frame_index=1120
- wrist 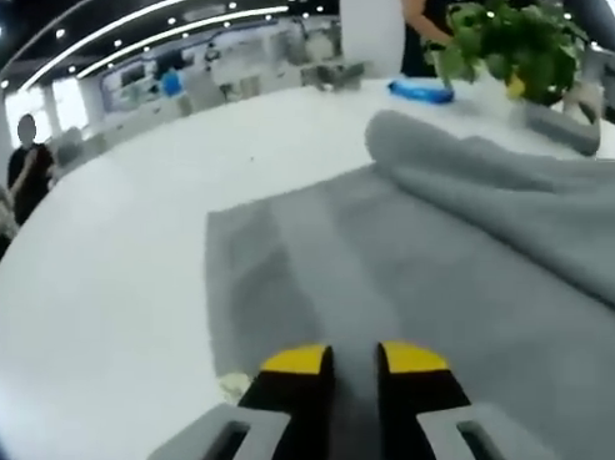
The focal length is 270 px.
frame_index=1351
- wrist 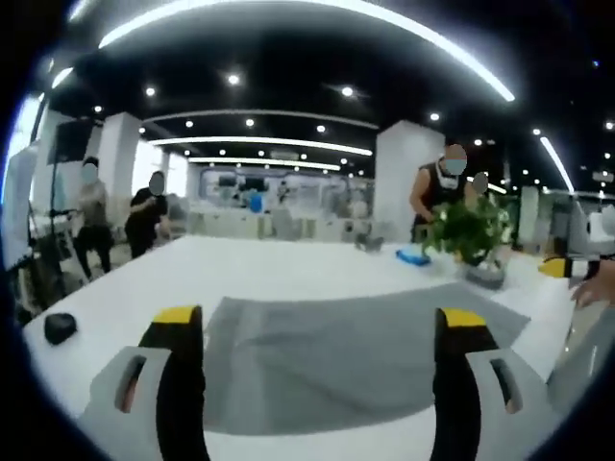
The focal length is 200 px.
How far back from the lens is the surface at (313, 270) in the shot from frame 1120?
approximately 17.0cm
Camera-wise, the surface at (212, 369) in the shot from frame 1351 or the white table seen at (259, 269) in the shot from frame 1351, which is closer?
the surface at (212, 369) in the shot from frame 1351
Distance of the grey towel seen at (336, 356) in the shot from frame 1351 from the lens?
approximately 27.7cm
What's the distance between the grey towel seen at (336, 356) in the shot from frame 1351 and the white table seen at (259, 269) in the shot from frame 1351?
approximately 45.2cm
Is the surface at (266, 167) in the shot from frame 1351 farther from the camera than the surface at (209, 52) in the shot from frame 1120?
yes
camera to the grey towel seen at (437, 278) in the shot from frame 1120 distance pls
approximately 14.7cm
